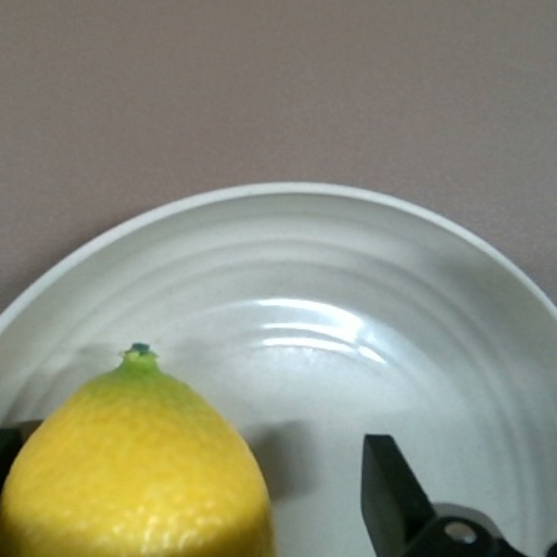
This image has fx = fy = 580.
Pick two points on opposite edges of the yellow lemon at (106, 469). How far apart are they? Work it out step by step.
True span ~ 5.3 cm
Edge pixels: (11, 469), (259, 469)
Span in the image = 259 - 11 = 248 px
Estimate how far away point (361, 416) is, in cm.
16.6
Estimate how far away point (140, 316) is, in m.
0.15
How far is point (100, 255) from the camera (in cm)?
13.6
